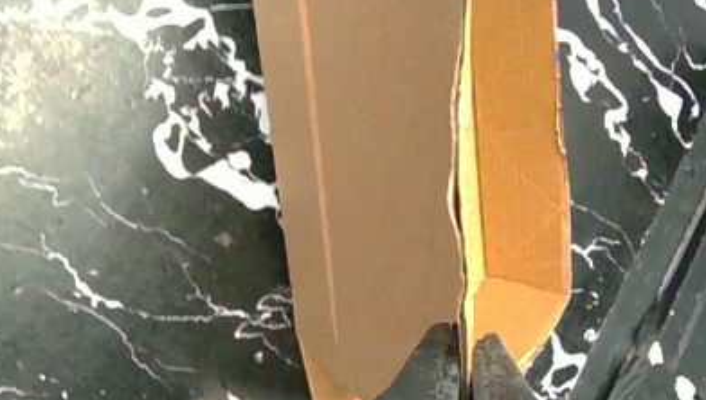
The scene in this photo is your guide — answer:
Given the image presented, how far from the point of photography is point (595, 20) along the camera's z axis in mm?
385

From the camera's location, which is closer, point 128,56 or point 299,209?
point 299,209

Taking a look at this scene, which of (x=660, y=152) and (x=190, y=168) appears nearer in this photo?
(x=190, y=168)

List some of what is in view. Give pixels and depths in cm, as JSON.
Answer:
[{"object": "box", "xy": [388, 81], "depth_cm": 17.6}]

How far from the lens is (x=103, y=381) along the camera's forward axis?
277 mm

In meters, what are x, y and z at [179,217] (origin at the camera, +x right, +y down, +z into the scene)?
(-0.061, 0.007, 0.293)

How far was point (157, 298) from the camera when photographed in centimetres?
28.7

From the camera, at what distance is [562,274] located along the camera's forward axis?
0.975 feet

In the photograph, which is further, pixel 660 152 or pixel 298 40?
pixel 660 152

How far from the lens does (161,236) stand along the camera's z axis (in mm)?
290

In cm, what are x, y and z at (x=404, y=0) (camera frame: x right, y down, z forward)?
(1.1, -4.1, 16.6)

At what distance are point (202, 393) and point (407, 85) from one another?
0.167 meters

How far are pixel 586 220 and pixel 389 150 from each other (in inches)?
8.60

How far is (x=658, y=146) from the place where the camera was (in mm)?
395

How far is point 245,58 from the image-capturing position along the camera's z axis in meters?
0.310

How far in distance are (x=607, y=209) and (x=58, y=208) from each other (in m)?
0.245

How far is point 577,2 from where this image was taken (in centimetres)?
38.1

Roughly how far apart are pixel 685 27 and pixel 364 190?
299 mm
